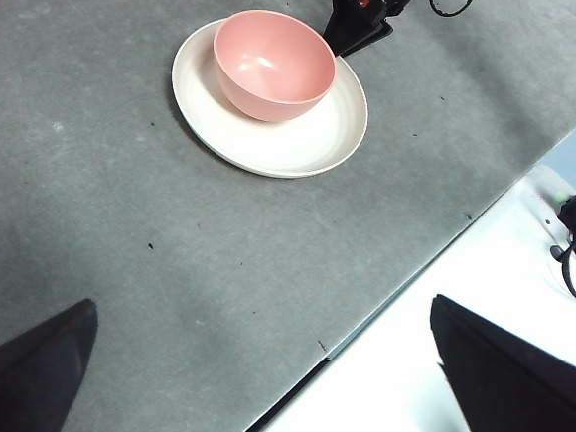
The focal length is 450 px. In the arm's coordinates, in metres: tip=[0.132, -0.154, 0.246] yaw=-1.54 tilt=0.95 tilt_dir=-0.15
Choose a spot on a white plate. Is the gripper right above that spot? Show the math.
White plate: at (308, 145)
Spot straight below the gripper: (189, 421)
Offset right in the image ~ 0.096 m
Offset up in the image ~ 0.249 m
Image right, in the arm's axes = (cos(yaw), sin(yaw)) = (cos(-1.54), sin(-1.54)) = (0.031, -1.000)
Image up, in the arm's axes = (-sin(yaw), cos(yaw)) = (1.000, 0.031)
Move = offset right * image right + offset up * image up = 0.096 * (0.031, -1.000) + 0.249 * (1.000, 0.031) = (0.252, -0.088) m
New position = tip + move = (0.132, -0.154) + (0.252, -0.088) = (0.384, -0.242) m
Length of the move = sqrt(0.252**2 + (-0.088)**2) = 0.267 m
Lined up (within 0.02 m)? 0.267 >= 0.02, so no
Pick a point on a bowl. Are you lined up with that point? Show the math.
Bowl: at (274, 62)
Spot straight below the gripper: (189, 421)
Offset right in the image ~ 0.059 m
Offset up in the image ~ 0.344 m
Image right, in the arm's axes = (cos(yaw), sin(yaw)) = (cos(-1.54), sin(-1.54)) = (0.031, -1.000)
Image up, in the arm's axes = (-sin(yaw), cos(yaw)) = (1.000, 0.031)
Move = offset right * image right + offset up * image up = 0.059 * (0.031, -1.000) + 0.344 * (1.000, 0.031) = (0.346, -0.048) m
New position = tip + move = (0.132, -0.154) + (0.346, -0.048) = (0.478, -0.202) m
Length of the move = sqrt(0.346**2 + (-0.048)**2) = 0.349 m
Lined up (within 0.02 m)? 0.349 >= 0.02, so no
